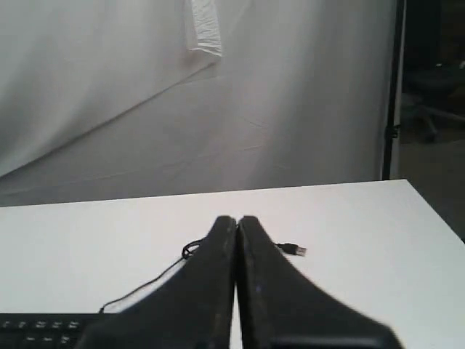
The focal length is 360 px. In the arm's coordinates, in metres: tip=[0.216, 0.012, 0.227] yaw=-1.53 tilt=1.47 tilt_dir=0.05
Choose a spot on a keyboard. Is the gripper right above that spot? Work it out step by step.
Keyboard: at (23, 331)
Going straight down, the gripper lands: below the image
Gap right in the image ≈ -0.233 m
Gap up in the image ≈ 0.164 m
Image right, in the arm's axes = (cos(yaw), sin(yaw)) = (cos(-1.53), sin(-1.53)) = (0.041, -0.999)
Image up, in the arm's axes = (-sin(yaw), cos(yaw)) = (0.999, 0.041)
Move = gap right × image right + gap up × image up = -0.233 × (0.041, -0.999) + 0.164 × (0.999, 0.041) = (0.154, 0.239) m
Goal = tip + move = (0.216, 0.012) + (0.154, 0.239) = (0.370, 0.251) m
Distance to move = √(0.154² + 0.239²) = 0.284 m
Lined up (within 0.02 m)? 0.284 ≥ 0.02, so no
